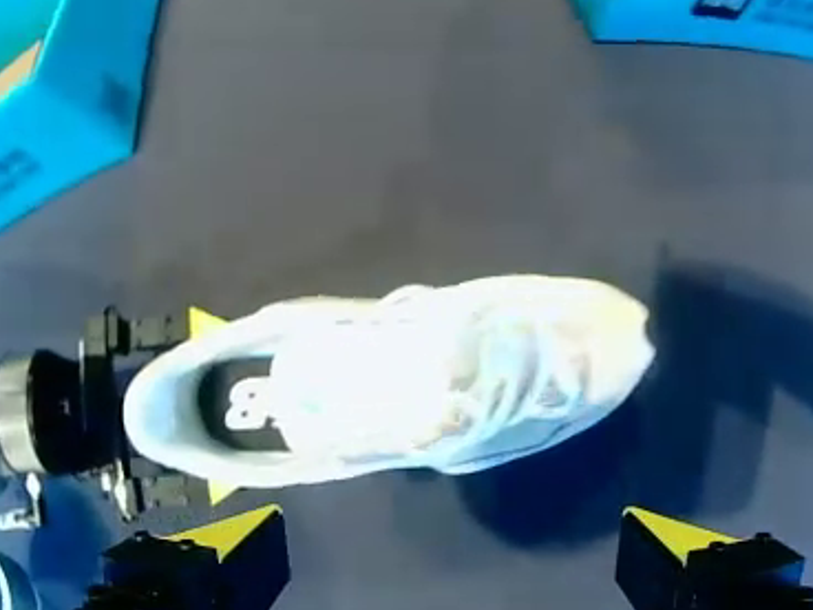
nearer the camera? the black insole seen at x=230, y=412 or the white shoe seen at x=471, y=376 The white shoe
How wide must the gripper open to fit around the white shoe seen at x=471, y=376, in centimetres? Approximately 7.6 centimetres
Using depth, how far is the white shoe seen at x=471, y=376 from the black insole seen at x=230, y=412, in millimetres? Approximately 153 millimetres
